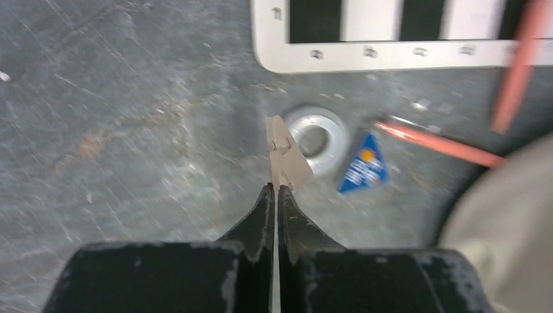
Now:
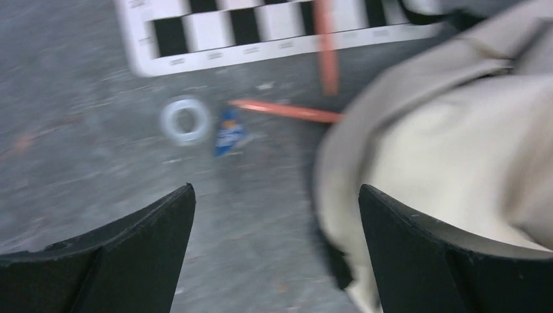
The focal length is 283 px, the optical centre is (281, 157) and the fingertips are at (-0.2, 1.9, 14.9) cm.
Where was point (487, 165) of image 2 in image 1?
out of view
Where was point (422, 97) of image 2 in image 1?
out of view
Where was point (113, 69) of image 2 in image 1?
[220, 52]
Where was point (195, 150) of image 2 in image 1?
[317, 178]
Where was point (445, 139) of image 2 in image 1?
out of view
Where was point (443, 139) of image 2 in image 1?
out of view
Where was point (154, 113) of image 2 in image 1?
[270, 124]
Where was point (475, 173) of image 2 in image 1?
out of view
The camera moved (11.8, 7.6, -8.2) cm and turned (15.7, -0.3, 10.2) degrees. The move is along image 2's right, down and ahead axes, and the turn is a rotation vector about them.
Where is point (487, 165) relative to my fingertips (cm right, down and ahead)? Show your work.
Same point in image 1: out of view, so can't triangulate
Depth ≈ 23.7 cm
Right of the camera ≈ 17.5 cm
Down from the camera ≈ 0.7 cm
From the fingertips = (right, down, depth) - fingertips = (17.5, 0.7, 23.7) - (-0.2, 1.9, 14.9) = (17.7, -1.2, 8.8) cm
Would the fingertips close on that exact spot? no
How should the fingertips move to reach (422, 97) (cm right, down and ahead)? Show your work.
Same point in image 1: out of view, so can't triangulate
Depth ≈ 21.5 cm
Right of the camera = (x - centre x) · depth / focal length = (422 - 281) · 21.5 / 283 = 10.7 cm
Down from the camera = (y - centre y) · depth / focal length = (97 - 157) · 21.5 / 283 = -4.6 cm
From the fingertips = (right, down, depth) - fingertips = (10.7, -4.6, 21.5) - (-0.2, 1.9, 14.9) = (10.9, -6.5, 6.6) cm
Would the fingertips close on that exact spot? no
